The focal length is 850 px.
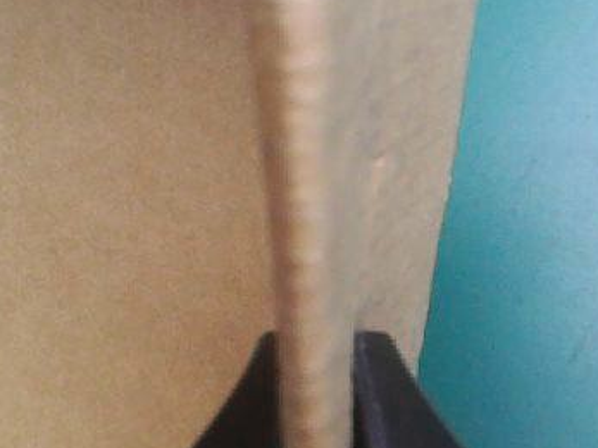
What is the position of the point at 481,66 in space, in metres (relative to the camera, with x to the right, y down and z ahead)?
(0.072, -0.062, 0.331)

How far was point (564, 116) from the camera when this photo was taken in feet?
1.046

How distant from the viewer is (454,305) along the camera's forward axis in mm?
320

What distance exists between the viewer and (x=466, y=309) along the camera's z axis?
319 millimetres

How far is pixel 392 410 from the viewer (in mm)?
96

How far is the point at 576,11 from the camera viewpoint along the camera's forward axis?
1.061 feet

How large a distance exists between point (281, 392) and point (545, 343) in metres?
0.230

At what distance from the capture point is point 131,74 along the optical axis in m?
0.174

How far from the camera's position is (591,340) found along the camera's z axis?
0.305m

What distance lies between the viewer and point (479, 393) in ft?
1.027

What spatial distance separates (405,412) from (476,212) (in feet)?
0.773

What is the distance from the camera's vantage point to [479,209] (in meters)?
0.323

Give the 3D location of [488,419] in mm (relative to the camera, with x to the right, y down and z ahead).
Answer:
(68, 70, 311)

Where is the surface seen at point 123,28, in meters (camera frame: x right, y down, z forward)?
(-0.036, -0.040, 0.172)

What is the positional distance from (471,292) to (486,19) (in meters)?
0.108
